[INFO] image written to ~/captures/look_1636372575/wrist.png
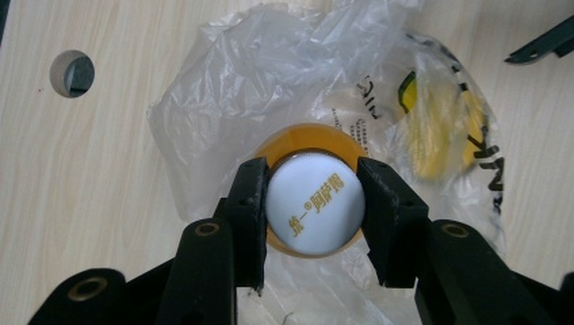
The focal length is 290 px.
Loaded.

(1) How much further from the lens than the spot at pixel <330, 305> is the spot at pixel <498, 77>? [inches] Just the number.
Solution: 2.2
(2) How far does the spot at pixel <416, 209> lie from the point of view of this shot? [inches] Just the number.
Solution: 2.9
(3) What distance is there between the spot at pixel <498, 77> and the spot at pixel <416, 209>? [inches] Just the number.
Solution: 10.6
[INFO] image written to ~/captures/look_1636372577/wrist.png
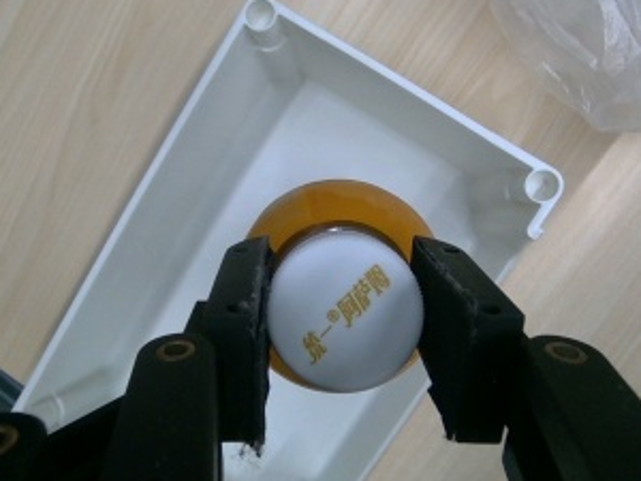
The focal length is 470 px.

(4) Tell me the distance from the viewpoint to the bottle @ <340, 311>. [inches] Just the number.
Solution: 3.5
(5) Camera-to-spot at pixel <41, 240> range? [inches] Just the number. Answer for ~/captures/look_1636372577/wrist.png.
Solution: 13.7
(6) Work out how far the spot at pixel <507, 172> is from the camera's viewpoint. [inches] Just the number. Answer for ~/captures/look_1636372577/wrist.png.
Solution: 10.3
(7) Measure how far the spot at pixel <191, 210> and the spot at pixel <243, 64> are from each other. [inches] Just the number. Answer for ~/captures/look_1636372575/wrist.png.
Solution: 4.4
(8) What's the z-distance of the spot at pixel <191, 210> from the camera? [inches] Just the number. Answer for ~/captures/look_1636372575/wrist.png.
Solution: 8.7
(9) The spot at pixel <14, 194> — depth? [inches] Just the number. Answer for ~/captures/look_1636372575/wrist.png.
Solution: 12.0
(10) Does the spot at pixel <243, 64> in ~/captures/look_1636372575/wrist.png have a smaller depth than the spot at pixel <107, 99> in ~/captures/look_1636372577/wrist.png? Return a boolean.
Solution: True
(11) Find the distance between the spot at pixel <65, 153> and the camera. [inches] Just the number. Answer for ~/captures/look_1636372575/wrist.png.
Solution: 11.9
